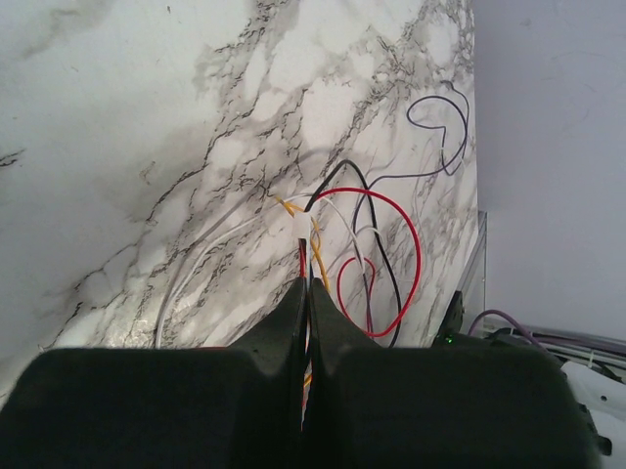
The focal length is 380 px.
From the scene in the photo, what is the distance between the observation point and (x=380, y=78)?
29.5 centimetres

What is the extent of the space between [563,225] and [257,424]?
766 mm

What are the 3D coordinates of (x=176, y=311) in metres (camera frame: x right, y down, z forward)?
(-0.057, 0.032, 0.161)

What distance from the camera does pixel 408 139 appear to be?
1.159 ft

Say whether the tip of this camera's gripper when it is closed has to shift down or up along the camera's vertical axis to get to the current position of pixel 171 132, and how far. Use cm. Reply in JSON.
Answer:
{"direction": "up", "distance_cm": 5.9}

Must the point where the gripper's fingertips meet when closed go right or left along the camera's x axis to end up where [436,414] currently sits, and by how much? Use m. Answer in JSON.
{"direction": "right", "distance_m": 0.016}

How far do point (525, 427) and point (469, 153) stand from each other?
0.575 m

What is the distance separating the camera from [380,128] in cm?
30.2

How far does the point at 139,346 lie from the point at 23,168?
0.246 ft

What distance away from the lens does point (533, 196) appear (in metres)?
0.666

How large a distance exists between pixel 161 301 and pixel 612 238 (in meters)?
0.742

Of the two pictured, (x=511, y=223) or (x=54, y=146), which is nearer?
(x=54, y=146)

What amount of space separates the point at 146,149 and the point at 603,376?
1.646 feet

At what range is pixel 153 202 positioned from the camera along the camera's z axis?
5.77 inches

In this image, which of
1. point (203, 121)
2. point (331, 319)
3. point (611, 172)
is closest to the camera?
point (331, 319)

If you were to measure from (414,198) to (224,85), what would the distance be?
25.7cm

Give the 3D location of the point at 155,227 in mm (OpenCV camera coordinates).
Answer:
(-61, -3, 149)

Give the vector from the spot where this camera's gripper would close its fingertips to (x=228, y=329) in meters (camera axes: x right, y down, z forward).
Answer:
(-0.035, 0.028, 0.038)

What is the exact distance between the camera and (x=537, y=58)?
0.551 m

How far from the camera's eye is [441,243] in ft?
1.585

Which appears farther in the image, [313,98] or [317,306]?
[313,98]

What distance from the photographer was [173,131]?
0.151 meters

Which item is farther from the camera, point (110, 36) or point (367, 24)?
point (367, 24)

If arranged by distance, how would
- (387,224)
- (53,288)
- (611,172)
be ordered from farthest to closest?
(611,172) → (387,224) → (53,288)

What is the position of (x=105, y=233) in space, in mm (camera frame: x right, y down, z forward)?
(-72, -1, 133)

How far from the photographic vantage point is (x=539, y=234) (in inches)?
27.49

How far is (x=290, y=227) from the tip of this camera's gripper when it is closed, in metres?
0.074
